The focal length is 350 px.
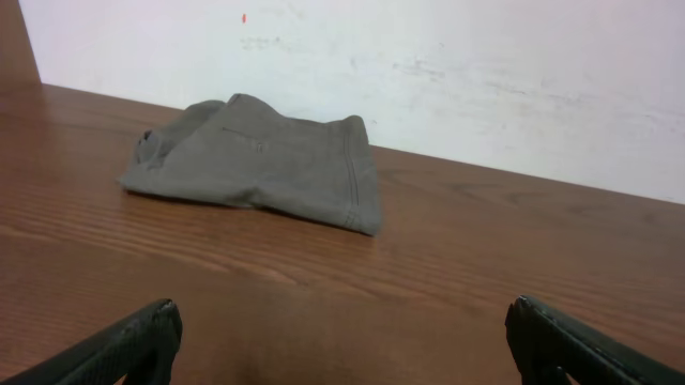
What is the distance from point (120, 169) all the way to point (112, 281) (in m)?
0.189

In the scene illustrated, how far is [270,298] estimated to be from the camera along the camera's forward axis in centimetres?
30.0

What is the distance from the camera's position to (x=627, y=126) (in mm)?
560

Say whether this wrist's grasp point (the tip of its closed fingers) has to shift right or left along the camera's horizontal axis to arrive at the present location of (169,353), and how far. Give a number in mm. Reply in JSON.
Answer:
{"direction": "left", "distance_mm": 45}

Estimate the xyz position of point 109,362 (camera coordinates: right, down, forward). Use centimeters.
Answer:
(-4.6, 3.3, 6.7)

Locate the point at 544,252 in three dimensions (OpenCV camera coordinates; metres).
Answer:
(0.249, 0.074, 0.431)

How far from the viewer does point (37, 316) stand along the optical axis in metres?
0.248

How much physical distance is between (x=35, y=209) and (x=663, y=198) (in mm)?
928

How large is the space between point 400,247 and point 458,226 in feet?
0.337

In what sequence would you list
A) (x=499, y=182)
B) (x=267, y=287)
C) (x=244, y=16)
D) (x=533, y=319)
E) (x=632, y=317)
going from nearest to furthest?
(x=533, y=319) < (x=267, y=287) < (x=632, y=317) < (x=244, y=16) < (x=499, y=182)

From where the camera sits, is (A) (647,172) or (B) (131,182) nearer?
(B) (131,182)

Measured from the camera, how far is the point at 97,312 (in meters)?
0.259

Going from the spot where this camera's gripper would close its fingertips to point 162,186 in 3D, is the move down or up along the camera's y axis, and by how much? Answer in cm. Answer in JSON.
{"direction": "up", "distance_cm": 4.1}

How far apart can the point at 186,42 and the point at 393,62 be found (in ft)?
1.062

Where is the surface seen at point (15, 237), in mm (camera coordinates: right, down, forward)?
(-291, 39, 303)

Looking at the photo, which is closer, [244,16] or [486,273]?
[486,273]

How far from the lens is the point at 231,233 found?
36.0cm

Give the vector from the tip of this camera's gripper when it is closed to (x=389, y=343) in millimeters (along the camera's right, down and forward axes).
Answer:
(37, 89, 188)

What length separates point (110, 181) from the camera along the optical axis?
396 millimetres

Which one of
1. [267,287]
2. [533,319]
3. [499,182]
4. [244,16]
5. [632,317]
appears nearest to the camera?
[533,319]

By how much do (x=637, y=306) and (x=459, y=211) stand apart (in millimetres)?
216

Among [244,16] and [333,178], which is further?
[244,16]

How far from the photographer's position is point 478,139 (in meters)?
0.588

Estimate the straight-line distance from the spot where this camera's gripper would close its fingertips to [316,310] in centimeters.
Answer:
21.5

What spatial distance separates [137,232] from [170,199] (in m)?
0.062

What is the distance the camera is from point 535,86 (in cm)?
53.7

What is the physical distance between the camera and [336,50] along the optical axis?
530 mm
